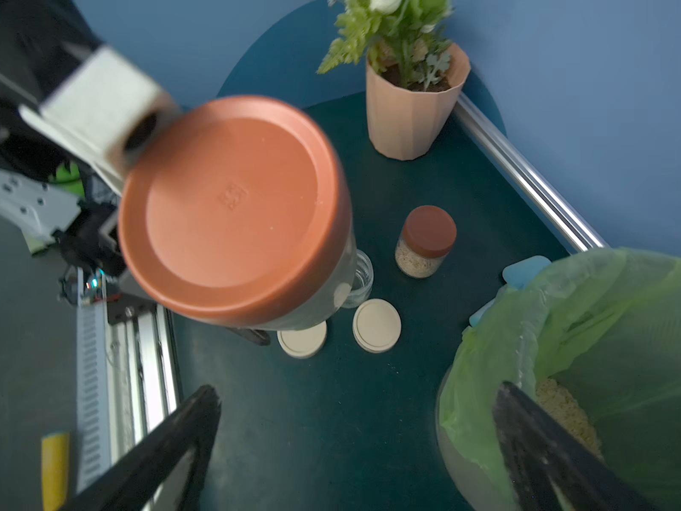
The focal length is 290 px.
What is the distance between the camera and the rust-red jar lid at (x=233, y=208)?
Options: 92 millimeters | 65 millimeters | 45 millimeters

92 millimeters

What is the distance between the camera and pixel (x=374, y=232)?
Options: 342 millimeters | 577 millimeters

577 millimeters

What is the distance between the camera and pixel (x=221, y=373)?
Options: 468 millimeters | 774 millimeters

468 millimeters

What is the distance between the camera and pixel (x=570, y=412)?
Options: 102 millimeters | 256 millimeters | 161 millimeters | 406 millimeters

406 millimeters

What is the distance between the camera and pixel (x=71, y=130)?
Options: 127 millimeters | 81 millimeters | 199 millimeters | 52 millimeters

81 millimeters

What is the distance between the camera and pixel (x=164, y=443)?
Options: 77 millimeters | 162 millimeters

77 millimeters

